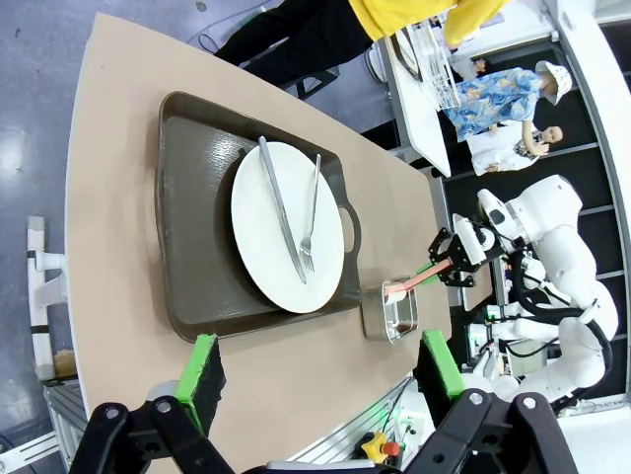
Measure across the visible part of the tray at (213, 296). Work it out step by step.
Actual size: about 28.1 cm
Edge pixels: (245, 116), (270, 327)
Size in the image = sqrt((270 - 245)^2 + (327 - 116)^2) = 212 px
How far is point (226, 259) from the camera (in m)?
0.43
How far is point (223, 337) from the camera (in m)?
0.38
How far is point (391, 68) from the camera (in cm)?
127.7
